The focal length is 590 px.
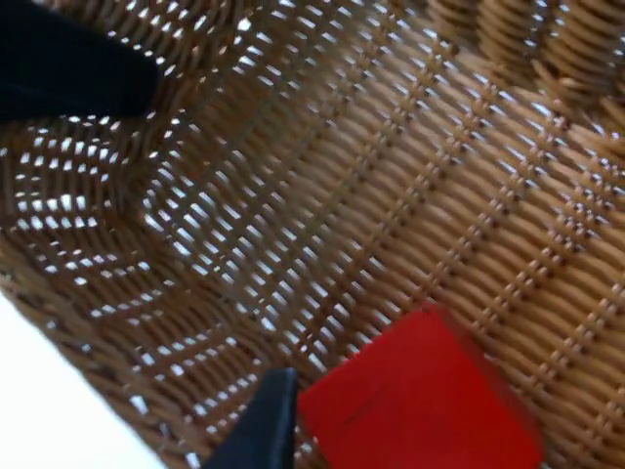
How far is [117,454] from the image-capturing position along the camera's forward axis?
1.196 feet

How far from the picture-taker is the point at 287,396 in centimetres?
10.3

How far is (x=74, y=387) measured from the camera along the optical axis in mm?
389

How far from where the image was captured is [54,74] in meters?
0.214

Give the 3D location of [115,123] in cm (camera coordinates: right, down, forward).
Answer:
(-8.3, -5.5, 25.5)

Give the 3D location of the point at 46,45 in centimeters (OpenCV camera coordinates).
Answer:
(-9.1, -7.1, 20.7)

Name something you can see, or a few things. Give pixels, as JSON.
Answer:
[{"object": "cube", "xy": [420, 405]}]

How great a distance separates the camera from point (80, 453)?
37.1cm

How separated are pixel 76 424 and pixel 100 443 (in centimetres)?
2.1

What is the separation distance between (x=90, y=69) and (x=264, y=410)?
173 millimetres

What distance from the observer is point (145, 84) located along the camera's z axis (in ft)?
0.790

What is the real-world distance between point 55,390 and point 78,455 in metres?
0.047

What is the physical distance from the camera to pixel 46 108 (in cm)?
21.9

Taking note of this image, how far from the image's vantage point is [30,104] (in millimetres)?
215
